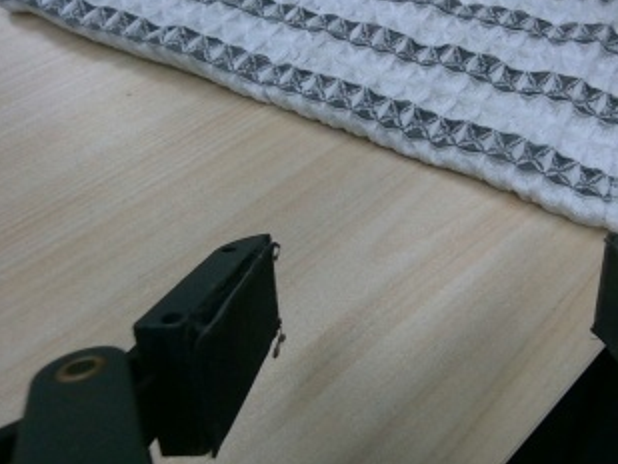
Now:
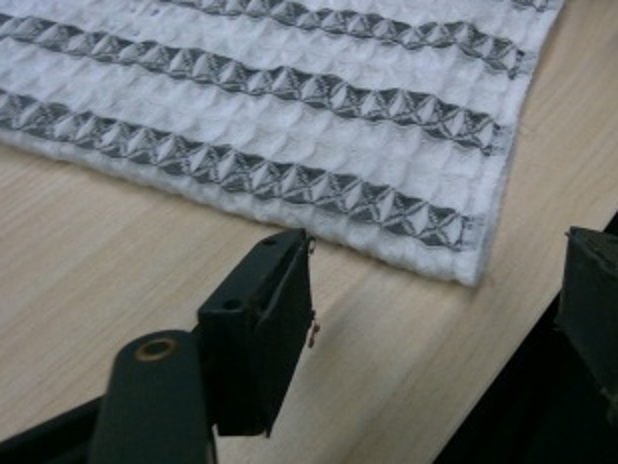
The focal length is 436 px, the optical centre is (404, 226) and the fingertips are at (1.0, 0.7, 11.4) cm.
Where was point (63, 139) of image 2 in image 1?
[268, 83]
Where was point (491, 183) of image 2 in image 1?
out of view
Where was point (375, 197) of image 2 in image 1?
[534, 154]
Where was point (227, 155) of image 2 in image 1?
[407, 108]
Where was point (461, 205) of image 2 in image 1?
[607, 168]
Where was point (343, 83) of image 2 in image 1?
[500, 62]
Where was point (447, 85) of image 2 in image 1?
[590, 73]
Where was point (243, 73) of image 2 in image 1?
[412, 47]
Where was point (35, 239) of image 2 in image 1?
[243, 159]
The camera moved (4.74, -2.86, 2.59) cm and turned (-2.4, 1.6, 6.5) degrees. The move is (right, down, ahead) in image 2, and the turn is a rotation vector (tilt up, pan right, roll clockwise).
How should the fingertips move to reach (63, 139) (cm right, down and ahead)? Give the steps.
In image 1: (268, 83)
Lens distortion: small
Corrected for the turn = (268, 83) rotated by (2.4, -1.6, -6.5) degrees = (236, 79)
Shift in x = 236 - 63 = 173 px
Pixels from centre = 236 - 404 = -168 px
Depth = (focal length * move right - pixels from centre * move ahead) / shift = (436 * 4.74 - (-168) * 2.59) / 173 = (2066.64 - (-435.12)) / 173 = 2501.76 / 173 = 14.5 cm
Right of the camera ~ -11.5 cm
Down from the camera ~ -2.9 cm
Offset = (right, down, depth) - fingertips = (-11.5, -2.9, 14.5) - (1.0, 0.7, 11.4) = (-12.5, -3.6, 3.1) cm
Would closing now pinch that exact spot? no
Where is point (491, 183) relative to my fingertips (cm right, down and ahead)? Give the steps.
In image 1: out of view, so can't triangulate
Depth by eye ~ 13.2 cm
Right of the camera = (x - centre x) * depth / focal length = (491 - 404) * 13.2 / 436 = 2.6 cm
Down from the camera = (y - centre y) * depth / focal length = (183 - 226) * 13.2 / 436 = -1.3 cm
Offset = (right, down, depth) - fingertips = (2.6, -1.3, 13.2) - (1.0, 0.7, 11.4) = (1.6, -2.0, 1.8) cm
Would closing now pinch that exact spot? no
